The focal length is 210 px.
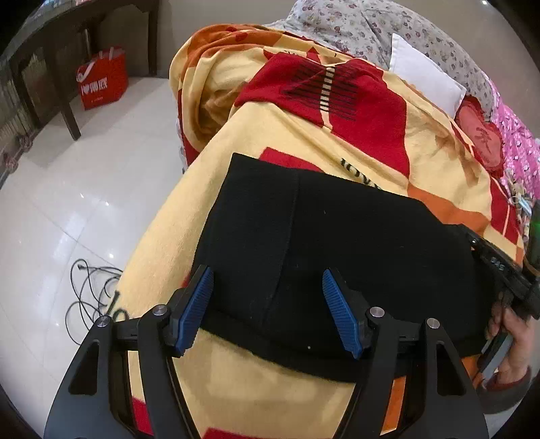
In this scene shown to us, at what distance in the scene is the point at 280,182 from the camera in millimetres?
140

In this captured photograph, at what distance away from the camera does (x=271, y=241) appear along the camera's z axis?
0.121 m

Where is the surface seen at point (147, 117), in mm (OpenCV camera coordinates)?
(-654, -559, 896)

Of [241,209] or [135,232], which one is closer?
[241,209]

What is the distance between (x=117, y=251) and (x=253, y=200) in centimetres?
68.6

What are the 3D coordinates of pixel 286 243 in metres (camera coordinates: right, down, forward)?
(0.011, 0.014, 0.122)

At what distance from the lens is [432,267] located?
12.9cm

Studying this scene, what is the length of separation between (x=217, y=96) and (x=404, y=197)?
13.04 inches

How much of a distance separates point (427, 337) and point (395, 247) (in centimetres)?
8.9

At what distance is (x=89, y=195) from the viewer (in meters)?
0.642

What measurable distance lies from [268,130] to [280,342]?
0.639ft

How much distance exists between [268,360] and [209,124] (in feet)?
1.257

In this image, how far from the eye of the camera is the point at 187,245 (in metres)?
0.134

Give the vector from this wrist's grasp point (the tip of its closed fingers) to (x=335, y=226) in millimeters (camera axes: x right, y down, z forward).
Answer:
(46, -30, 2)

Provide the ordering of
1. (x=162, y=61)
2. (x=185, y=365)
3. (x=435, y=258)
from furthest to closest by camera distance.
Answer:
1. (x=162, y=61)
2. (x=435, y=258)
3. (x=185, y=365)

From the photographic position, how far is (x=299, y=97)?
0.790 ft

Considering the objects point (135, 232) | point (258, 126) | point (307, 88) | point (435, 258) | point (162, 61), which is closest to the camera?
point (435, 258)

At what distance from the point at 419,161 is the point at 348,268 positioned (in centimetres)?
23.2

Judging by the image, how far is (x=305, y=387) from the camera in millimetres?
104

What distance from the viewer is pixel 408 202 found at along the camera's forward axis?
15.0cm

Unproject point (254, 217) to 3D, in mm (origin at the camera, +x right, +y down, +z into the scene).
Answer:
(-8, -2, 127)

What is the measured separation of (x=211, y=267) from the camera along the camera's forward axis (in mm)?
111

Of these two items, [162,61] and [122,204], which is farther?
[162,61]

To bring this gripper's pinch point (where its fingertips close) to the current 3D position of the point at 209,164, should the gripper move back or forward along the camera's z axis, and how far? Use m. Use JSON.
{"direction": "forward", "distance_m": 0.038}

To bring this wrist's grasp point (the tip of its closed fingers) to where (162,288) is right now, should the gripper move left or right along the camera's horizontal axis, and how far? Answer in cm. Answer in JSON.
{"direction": "left", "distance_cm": 6.8}

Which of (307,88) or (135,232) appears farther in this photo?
(135,232)

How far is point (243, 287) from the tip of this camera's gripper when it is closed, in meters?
0.026
